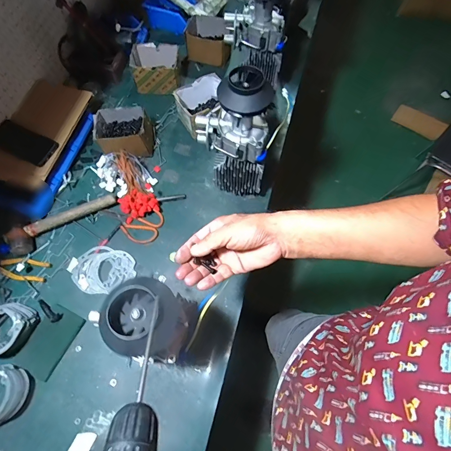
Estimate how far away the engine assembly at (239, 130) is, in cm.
68.8
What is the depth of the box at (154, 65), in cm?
96.2
